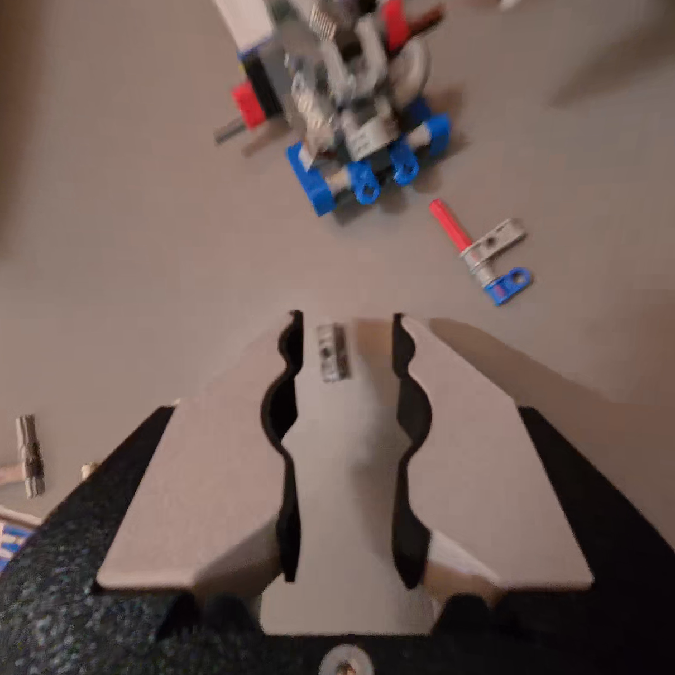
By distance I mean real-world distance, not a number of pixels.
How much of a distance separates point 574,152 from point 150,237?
0.18m

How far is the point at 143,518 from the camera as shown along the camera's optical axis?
0.232 ft

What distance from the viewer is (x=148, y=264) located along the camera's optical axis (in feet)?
0.70

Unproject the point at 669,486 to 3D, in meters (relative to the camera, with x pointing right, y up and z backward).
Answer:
(0.116, -0.053, -0.151)

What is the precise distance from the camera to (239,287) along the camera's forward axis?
0.661 feet

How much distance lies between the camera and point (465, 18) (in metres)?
0.18

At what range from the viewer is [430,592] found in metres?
0.07

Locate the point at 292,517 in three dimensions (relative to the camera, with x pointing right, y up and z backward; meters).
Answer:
(-0.008, -0.031, -0.074)

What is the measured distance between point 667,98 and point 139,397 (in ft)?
0.80

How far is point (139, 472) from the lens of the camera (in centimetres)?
8.0

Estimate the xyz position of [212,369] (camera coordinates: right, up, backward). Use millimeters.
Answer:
(-55, -16, -201)

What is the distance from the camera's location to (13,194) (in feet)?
0.79

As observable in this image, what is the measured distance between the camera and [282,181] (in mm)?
201

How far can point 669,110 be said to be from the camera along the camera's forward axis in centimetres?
16.2
